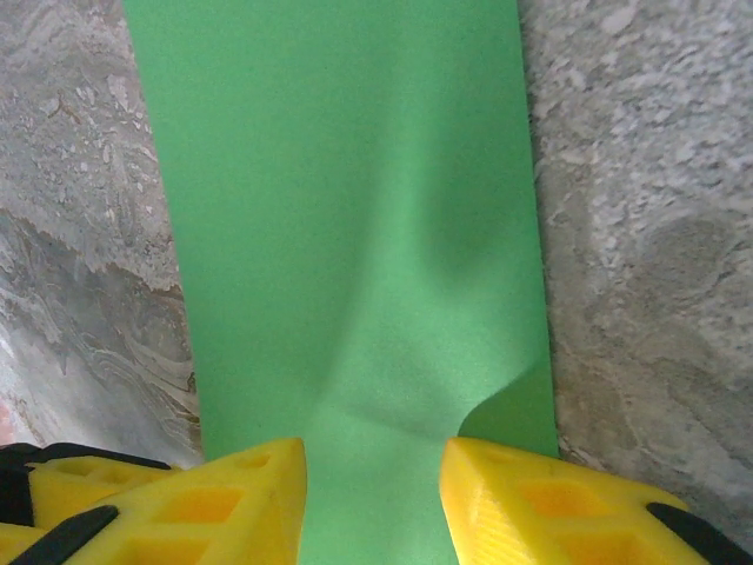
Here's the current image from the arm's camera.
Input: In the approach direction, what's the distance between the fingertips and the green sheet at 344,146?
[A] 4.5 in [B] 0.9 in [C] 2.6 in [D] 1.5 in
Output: B
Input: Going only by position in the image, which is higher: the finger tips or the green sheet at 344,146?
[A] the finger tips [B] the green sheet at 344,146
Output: B
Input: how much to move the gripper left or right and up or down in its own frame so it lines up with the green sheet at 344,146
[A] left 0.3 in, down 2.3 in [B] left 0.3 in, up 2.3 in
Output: B
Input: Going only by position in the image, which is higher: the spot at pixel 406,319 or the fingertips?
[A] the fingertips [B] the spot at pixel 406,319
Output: B
